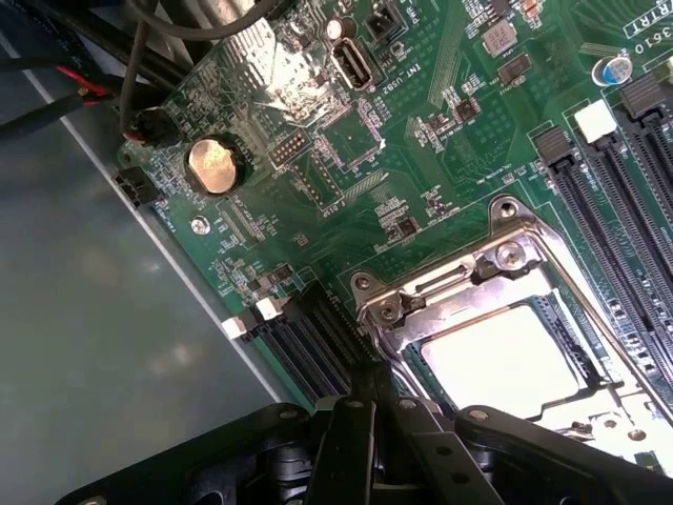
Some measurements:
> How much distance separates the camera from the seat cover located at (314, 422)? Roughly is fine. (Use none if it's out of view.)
none
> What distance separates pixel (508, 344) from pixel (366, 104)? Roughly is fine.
91 millimetres
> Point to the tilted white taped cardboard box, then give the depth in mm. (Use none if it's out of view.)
none
